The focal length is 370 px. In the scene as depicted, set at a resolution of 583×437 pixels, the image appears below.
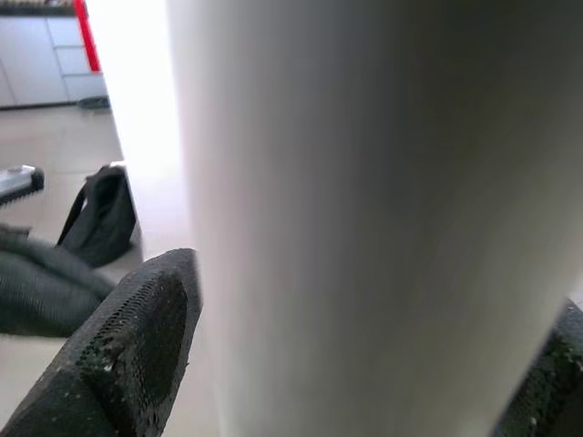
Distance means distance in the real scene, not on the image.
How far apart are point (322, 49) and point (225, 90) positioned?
0.03 meters

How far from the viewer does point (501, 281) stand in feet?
0.18

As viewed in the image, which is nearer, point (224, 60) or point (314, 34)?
point (314, 34)

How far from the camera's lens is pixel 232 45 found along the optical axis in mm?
62

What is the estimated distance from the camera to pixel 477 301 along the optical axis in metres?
0.05

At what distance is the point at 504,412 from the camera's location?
69 millimetres

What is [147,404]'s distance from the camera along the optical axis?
0.221ft

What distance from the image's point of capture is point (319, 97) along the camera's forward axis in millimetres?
48

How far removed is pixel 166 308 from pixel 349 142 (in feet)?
0.17

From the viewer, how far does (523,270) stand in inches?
2.19

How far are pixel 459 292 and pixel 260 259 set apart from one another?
0.03 metres

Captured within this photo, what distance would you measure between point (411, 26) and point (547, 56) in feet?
0.06

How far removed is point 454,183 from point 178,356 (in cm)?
6.6

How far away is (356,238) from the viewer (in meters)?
0.05

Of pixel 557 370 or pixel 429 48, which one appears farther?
pixel 557 370

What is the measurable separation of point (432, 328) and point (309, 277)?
0.02m

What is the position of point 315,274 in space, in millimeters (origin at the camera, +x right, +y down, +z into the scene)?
(3, 8, 53)

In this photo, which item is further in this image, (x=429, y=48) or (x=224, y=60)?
(x=224, y=60)

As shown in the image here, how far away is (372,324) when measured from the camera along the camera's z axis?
0.05 meters

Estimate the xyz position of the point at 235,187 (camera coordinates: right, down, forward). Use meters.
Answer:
(-0.010, -0.005, 0.066)

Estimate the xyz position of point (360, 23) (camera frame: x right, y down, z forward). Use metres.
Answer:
(0.008, -0.022, 0.042)
